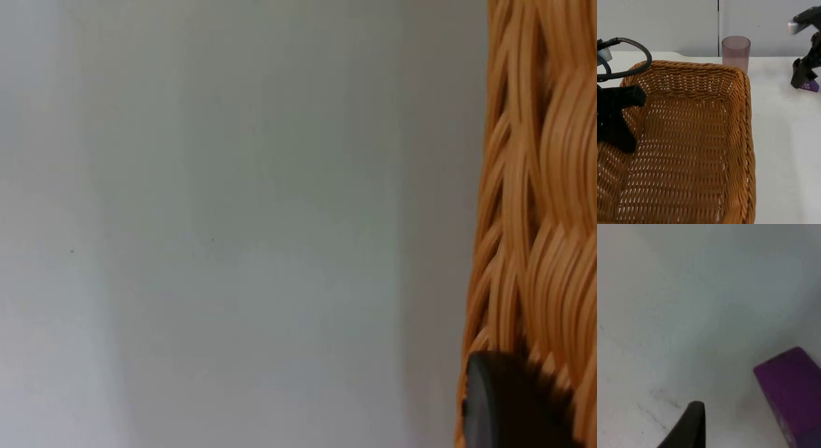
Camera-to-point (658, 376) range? ~151 millimetres
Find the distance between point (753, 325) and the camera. ~157 millimetres
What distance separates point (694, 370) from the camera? ~153 millimetres
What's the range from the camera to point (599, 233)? ~159 millimetres
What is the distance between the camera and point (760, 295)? ~159 millimetres
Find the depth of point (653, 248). ~159 millimetres
